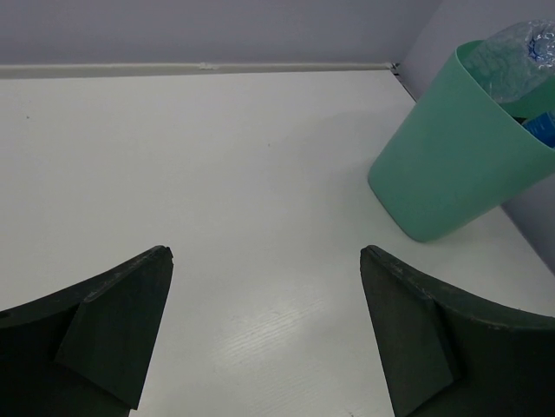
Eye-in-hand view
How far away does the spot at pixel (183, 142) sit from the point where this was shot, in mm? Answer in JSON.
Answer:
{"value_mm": 551}
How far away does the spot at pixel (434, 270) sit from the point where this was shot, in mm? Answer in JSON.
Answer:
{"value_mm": 575}
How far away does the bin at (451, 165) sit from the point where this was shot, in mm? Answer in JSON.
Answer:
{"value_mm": 474}
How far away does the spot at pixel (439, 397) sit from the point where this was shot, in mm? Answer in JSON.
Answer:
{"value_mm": 79}
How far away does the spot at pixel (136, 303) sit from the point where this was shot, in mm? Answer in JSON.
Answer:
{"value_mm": 113}
